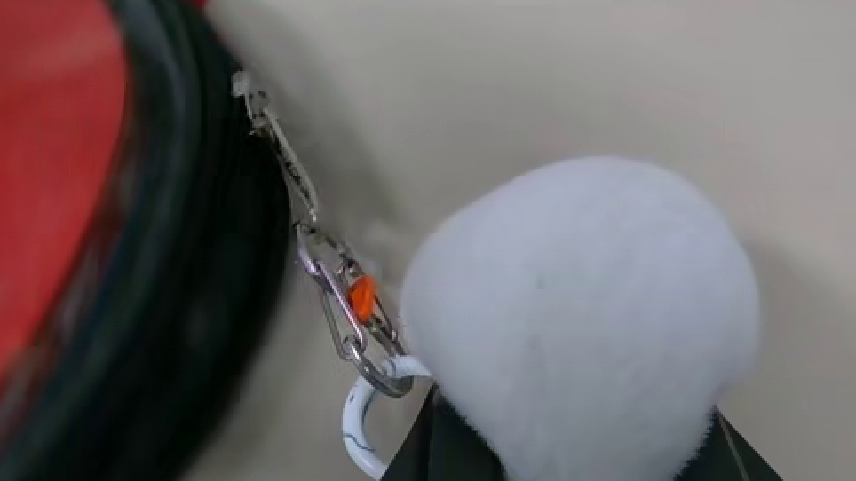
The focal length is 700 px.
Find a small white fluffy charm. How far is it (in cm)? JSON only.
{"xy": [579, 309], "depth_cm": 6.5}
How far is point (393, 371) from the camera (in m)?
0.10
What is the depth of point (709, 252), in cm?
7.0
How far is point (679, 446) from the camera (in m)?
0.07
